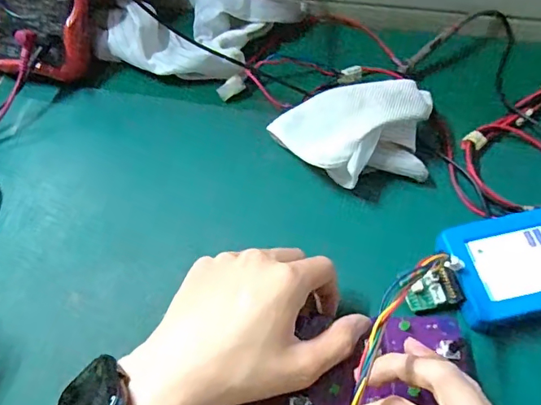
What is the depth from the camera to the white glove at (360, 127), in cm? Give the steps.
Edge pixels: (266, 128), (432, 111)
Actual size across the line of sight ≈ 13.2 cm
Size in the image = sqrt((432 - 266)^2 + (128 - 111)^2) = 167 px
Focal length ≈ 480 px
Distance = focal length * actual size / size in the image = 480 * 13.2 / 167 = 37.9 cm
